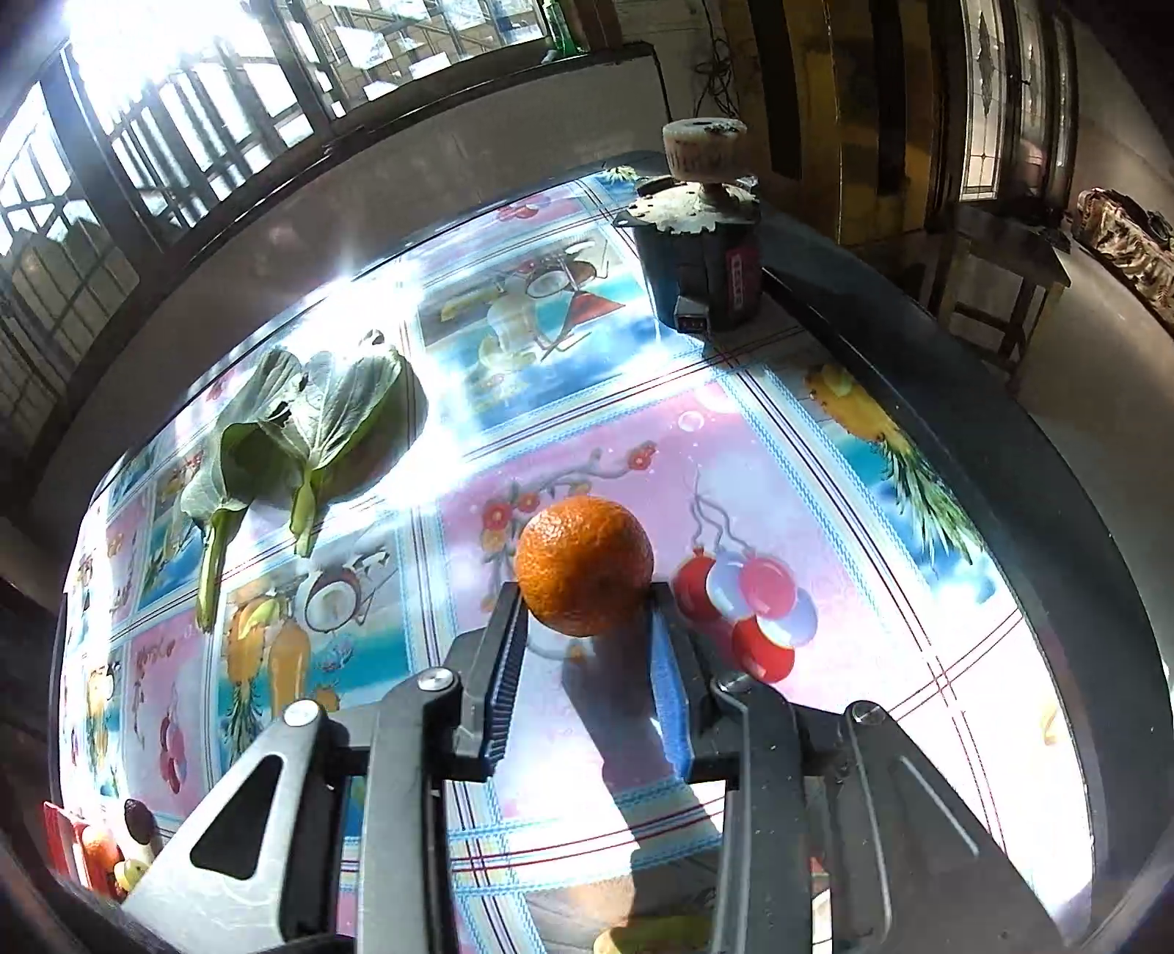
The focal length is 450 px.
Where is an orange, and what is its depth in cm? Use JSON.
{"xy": [585, 555], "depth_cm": 10.4}
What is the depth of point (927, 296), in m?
0.969
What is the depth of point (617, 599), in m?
0.109
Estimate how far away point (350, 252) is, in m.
0.856
